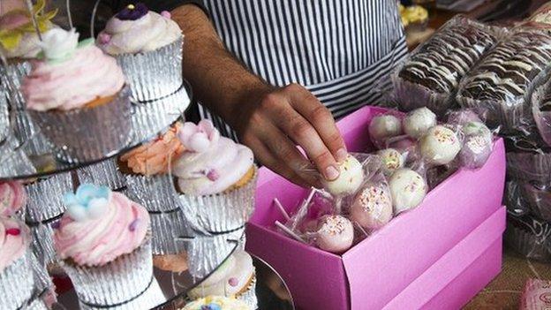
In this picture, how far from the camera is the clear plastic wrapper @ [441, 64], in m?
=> approximately 1.247 metres
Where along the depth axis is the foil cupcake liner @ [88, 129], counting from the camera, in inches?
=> approximately 32.4 inches
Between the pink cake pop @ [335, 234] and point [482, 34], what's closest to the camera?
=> the pink cake pop @ [335, 234]
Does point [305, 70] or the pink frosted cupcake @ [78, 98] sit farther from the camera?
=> point [305, 70]
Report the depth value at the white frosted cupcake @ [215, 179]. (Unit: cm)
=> approximately 90.8 centimetres
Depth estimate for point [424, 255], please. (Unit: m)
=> approximately 1.057 metres
